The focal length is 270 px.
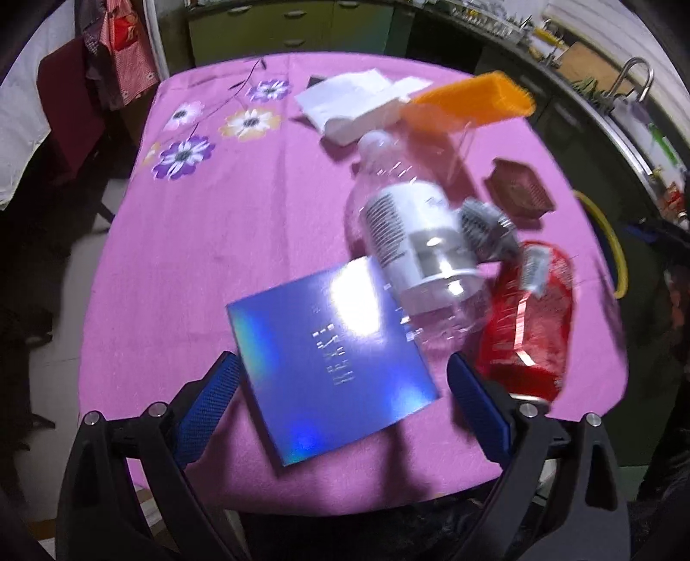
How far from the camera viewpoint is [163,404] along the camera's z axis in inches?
2.64

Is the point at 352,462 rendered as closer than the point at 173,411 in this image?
No

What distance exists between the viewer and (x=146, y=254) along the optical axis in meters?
0.173

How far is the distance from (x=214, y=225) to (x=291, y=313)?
124 mm

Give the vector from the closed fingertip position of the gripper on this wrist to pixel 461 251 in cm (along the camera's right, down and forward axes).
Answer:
(6.5, -5.2, 0.2)

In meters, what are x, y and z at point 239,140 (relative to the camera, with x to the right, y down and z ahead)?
(-0.106, -0.147, 0.231)

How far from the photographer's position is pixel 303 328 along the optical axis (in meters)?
0.110

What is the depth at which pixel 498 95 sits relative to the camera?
0.135 m

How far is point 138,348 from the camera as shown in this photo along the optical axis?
144 millimetres

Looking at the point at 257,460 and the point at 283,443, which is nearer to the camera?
the point at 283,443

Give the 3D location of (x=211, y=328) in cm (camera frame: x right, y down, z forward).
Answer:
(-8.6, 3.0, 15.7)

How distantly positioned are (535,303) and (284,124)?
0.282 metres

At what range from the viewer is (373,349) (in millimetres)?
109

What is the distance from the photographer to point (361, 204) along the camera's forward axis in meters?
0.206

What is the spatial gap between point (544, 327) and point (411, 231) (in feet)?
0.325

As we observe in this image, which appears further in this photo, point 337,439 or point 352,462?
point 352,462

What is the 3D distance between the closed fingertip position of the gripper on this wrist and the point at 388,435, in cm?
6.6

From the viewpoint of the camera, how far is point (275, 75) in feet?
0.953

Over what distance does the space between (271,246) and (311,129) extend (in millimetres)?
149

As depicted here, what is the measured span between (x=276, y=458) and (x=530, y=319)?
170mm

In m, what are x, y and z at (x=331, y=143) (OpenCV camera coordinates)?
(-0.010, -0.138, 0.237)

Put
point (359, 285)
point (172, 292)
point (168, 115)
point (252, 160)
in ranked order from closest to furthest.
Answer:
point (359, 285) → point (172, 292) → point (252, 160) → point (168, 115)

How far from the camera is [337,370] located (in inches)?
4.12

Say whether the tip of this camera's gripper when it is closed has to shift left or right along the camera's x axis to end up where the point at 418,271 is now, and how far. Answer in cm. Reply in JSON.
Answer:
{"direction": "right", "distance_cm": 3.8}

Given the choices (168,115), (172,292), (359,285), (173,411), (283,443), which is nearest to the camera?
(173,411)

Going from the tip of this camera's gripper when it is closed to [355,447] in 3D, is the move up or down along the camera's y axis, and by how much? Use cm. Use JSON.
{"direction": "down", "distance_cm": 6.4}

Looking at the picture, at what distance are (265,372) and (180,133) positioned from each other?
300 mm
